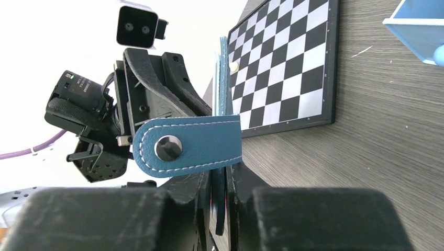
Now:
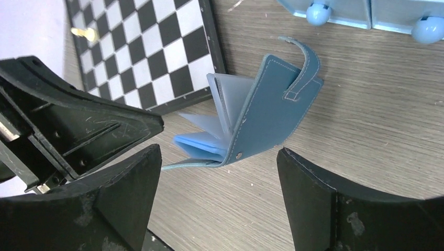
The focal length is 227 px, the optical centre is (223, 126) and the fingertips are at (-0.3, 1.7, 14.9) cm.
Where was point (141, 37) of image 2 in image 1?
[269, 71]
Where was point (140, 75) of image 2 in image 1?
[257, 99]
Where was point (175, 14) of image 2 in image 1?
[302, 55]
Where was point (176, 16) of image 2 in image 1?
[302, 56]
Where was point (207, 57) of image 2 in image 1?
[318, 91]
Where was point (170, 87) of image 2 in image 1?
[278, 112]
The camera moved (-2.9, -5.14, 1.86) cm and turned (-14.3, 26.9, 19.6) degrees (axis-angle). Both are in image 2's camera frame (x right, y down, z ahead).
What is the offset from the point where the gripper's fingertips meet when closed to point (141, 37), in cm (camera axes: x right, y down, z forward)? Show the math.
Match in image 1: (269, 71)
Lens distortion: small
With the camera's turn undone = (269, 71) rotated by (14.3, -26.9, -19.6) degrees = (125, 8)
Disparity in y = 8 - 37 = -29 px
Pixels from centre = 8 - 126 = -118 px
Depth = (focal length * move down - pixels from centre * move ahead) / disparity = (227 * (-5.14) - (-118) * 1.86) / (-29) = (-1166.78 - (-219.48)) / (-29) = -947.3 / (-29) = 32.7 cm
Right of the camera ≈ -12.0 cm
Down from the camera ≈ -13.0 cm
From the fingertips = (right, down, depth) - fingertips = (-12.0, -13.0, 32.7) - (-0.3, 1.7, 14.9) = (-11.7, -14.7, 17.8) cm
If I closed now, would that point be between the fingertips? no
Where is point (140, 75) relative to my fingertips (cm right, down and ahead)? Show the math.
Match in image 1: (257, 99)
Lens distortion: small
With the camera's turn undone = (257, 99) rotated by (14.3, -26.9, -19.6) degrees = (124, 44)
Disparity in y = 44 - 75 = -31 px
Pixels from centre = 44 - 126 = -82 px
Depth = (focal length * move down - pixels from centre * move ahead) / disparity = (227 * (-5.14) - (-82) * 1.86) / (-31) = (-1166.78 - (-152.52)) / (-31) = -1014.26 / (-31) = 32.7 cm
Right of the camera = (x - centre x) * depth / focal length = (140 - 223) * 32.7 / 227 = -12.0 cm
Down from the camera = (y - centre y) * depth / focal length = (75 - 126) * 32.7 / 227 = -7.3 cm
From the fingertips = (right, down, depth) - fingertips = (-12.0, -7.3, 32.7) - (-0.3, 1.7, 14.9) = (-11.7, -9.0, 17.8) cm
If I closed now, would that point be between the fingertips? no
